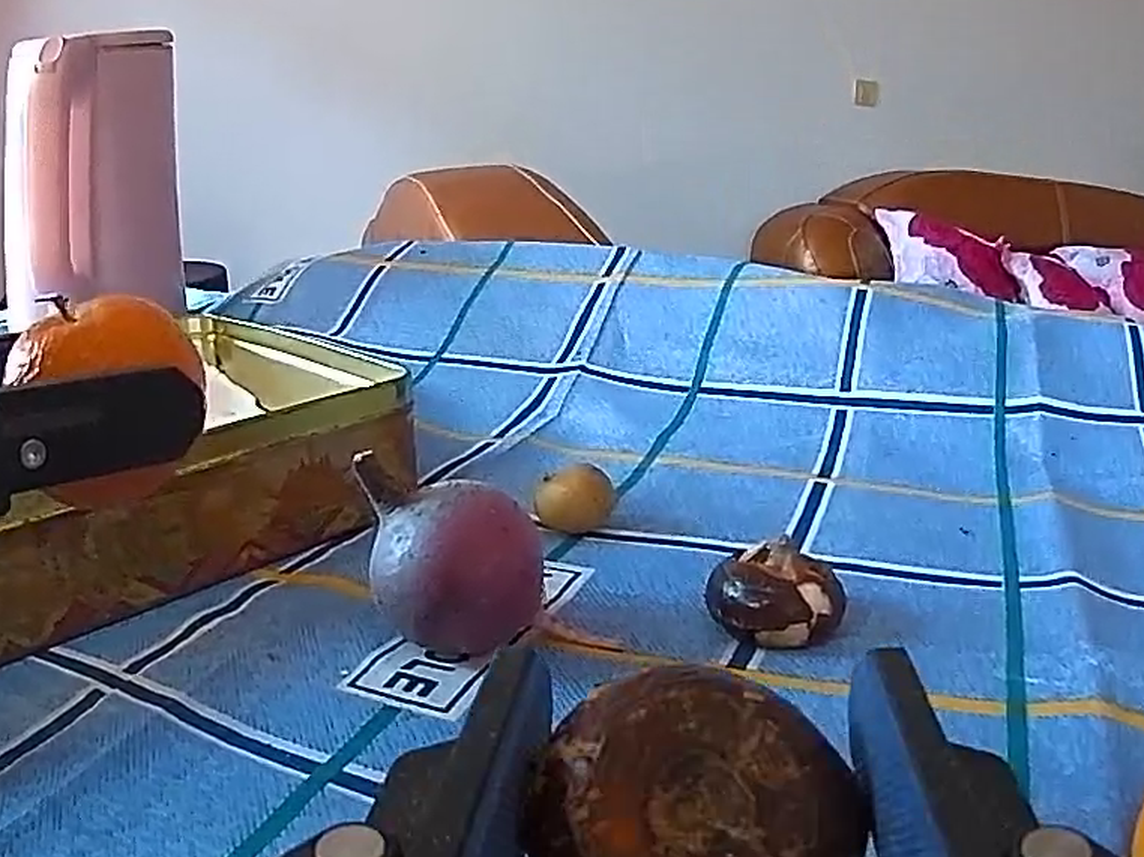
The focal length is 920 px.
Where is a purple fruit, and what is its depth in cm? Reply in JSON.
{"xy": [455, 566], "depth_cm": 23.3}
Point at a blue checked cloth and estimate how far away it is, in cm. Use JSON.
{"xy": [1135, 484], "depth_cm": 37.9}
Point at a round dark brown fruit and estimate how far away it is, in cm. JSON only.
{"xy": [695, 829], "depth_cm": 9.2}
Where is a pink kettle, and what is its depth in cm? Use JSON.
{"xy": [92, 183], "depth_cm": 46.7}
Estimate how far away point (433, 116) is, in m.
2.46
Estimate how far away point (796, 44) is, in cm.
278.8
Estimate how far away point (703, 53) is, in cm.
269.1
